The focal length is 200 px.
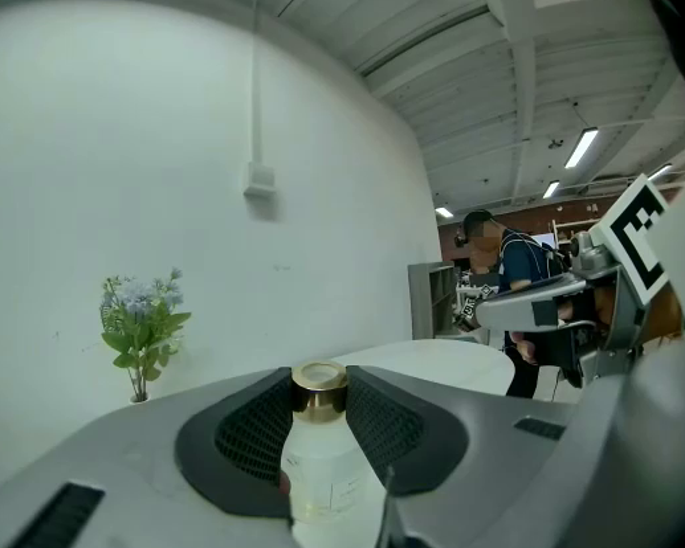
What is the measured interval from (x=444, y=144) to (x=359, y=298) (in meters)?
2.381

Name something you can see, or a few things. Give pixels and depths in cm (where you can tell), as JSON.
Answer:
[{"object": "gold cap", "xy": [319, 387], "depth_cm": 9.7}, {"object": "small container", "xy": [322, 456]}]

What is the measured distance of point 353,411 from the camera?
98 millimetres

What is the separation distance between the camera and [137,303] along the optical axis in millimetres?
179

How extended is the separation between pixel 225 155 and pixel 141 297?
0.443 metres

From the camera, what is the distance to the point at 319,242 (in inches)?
27.00

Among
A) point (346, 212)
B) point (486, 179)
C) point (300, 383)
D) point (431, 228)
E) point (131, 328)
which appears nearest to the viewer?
point (300, 383)

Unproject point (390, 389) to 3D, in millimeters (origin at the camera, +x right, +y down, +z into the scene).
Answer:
(22, 51, 81)

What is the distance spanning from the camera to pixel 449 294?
1.556m

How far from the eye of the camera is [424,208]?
1585 mm

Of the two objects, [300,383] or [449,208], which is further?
[449,208]

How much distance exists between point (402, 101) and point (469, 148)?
1.293m

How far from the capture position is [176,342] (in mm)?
339

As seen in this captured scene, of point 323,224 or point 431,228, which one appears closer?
point 323,224

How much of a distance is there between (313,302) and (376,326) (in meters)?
0.404

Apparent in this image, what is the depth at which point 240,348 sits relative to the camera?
45.2cm

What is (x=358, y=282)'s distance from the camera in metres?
0.831

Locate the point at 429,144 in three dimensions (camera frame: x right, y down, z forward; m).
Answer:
(1.073, -1.510, 2.078)
